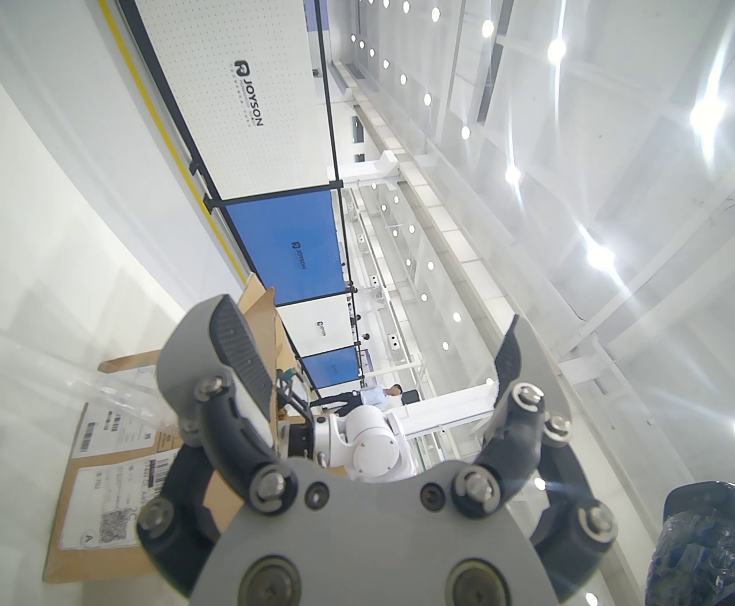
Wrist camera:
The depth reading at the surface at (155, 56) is 1.6 m.
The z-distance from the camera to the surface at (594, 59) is 3.3 m.
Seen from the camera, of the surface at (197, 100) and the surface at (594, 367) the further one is the surface at (594, 367).
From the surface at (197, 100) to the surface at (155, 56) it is 0.3 m.
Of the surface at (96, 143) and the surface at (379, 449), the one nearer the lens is the surface at (379, 449).
